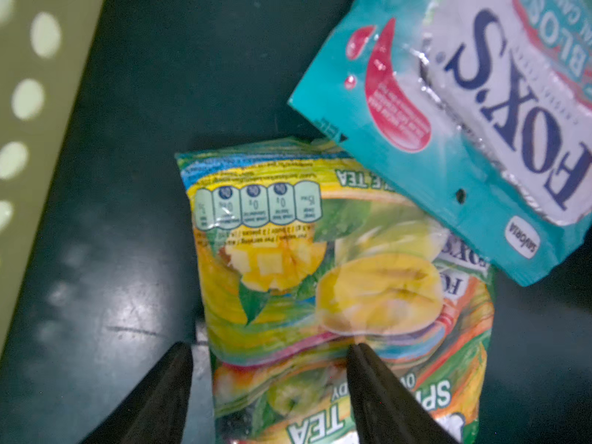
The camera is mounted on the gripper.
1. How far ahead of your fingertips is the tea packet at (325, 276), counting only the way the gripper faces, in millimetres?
5 millimeters
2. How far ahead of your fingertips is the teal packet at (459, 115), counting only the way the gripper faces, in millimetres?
23 millimeters
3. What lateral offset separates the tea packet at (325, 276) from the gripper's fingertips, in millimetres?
right by 20 millimeters
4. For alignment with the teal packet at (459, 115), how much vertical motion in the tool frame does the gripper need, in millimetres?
up by 79 millimeters
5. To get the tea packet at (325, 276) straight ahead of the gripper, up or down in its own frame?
up
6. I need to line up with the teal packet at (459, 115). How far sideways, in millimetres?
right by 61 millimeters
